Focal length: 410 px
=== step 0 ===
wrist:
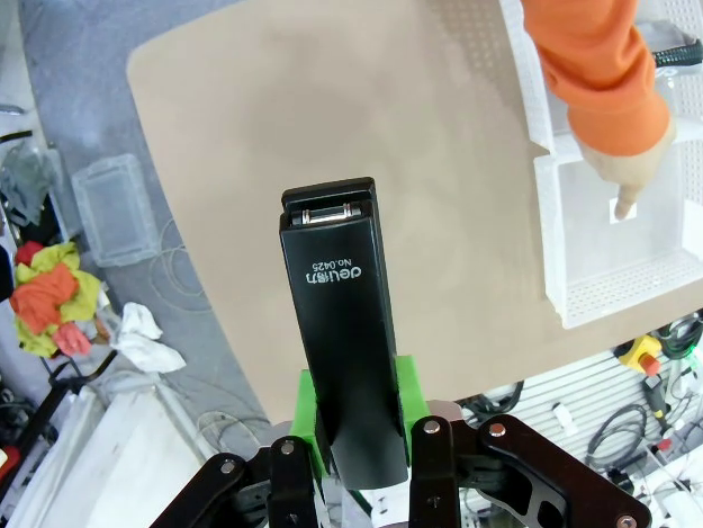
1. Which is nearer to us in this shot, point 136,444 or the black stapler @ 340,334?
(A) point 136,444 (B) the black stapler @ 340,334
(B)
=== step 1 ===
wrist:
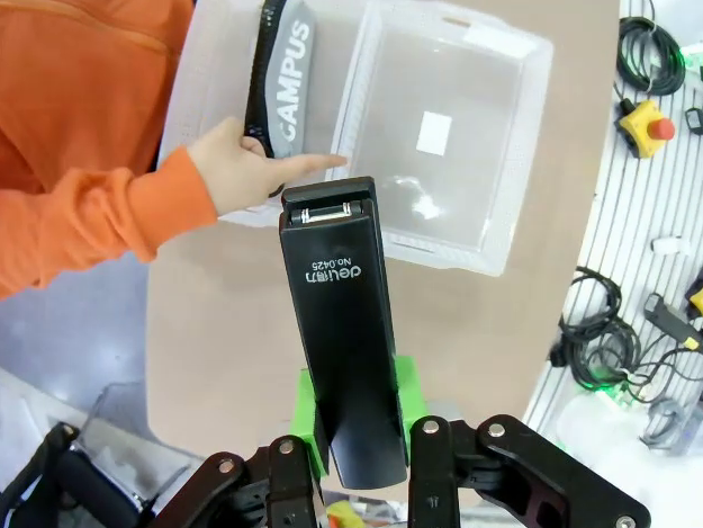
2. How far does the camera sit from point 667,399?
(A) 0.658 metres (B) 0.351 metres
(A)
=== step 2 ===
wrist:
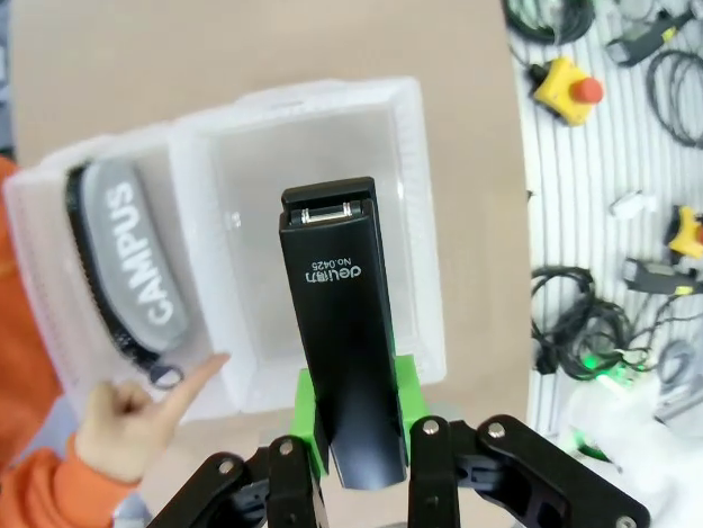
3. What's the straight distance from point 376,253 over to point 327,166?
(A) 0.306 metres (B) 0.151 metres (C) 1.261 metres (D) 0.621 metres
(A)
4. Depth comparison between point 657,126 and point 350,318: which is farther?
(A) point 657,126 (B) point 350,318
(A)
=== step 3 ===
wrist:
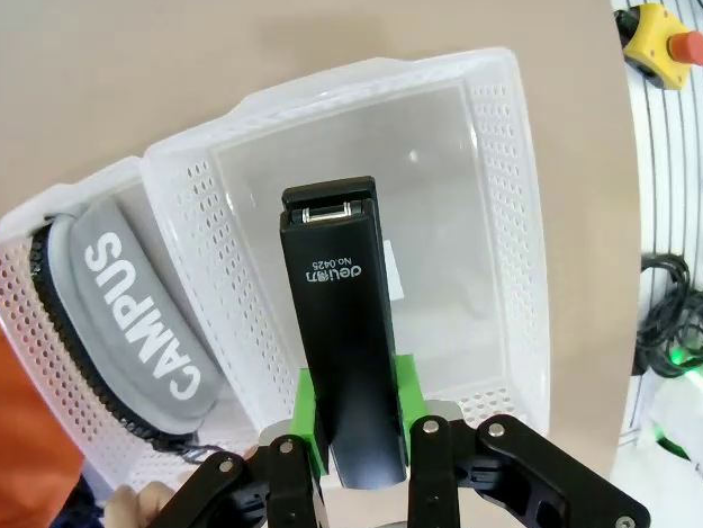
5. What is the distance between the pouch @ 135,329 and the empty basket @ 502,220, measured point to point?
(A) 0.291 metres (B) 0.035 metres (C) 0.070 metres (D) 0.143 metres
(A)
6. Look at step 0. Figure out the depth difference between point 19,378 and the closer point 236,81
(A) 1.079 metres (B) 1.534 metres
(A)
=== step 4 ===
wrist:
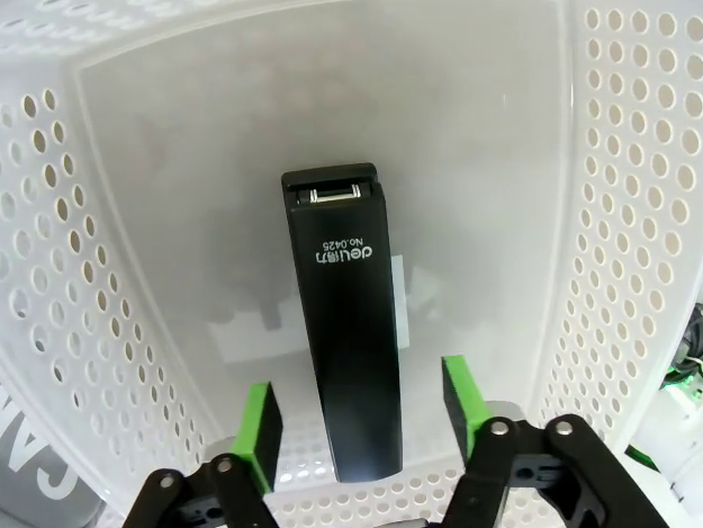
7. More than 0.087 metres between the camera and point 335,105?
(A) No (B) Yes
(B)
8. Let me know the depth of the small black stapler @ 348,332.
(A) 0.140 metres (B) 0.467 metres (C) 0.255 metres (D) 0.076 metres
(A)
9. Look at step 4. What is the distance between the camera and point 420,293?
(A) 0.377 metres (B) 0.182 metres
(B)
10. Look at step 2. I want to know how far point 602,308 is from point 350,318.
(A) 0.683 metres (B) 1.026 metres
(A)
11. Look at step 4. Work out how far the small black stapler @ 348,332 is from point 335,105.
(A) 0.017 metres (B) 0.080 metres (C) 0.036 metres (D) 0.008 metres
(B)
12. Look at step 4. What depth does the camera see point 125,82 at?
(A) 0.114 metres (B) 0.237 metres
(A)
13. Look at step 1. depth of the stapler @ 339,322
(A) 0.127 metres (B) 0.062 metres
(A)
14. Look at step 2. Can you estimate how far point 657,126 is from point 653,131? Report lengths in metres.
0.016 metres
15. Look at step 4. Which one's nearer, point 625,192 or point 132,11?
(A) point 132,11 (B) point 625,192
(A)
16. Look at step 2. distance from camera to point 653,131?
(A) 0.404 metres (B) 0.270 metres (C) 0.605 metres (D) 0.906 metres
(C)
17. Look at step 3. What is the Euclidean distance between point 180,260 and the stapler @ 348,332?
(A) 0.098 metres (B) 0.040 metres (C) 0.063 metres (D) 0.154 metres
(D)
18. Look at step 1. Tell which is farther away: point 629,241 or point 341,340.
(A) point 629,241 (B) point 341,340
(A)
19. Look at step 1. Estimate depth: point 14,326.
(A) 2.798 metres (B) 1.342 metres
(B)
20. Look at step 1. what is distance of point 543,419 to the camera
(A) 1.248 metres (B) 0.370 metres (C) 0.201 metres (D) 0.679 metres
(D)
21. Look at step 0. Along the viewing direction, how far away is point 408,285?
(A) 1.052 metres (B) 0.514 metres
(B)
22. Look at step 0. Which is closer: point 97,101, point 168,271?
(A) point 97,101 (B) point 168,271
(A)
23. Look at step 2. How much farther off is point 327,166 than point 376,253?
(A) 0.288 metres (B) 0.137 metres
(A)
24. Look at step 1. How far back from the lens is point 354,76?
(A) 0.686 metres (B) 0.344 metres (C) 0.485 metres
(C)
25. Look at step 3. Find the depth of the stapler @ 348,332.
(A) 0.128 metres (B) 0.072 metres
(A)
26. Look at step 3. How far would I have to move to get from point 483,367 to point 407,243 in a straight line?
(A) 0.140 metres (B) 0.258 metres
(A)
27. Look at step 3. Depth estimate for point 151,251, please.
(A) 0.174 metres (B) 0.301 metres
(B)
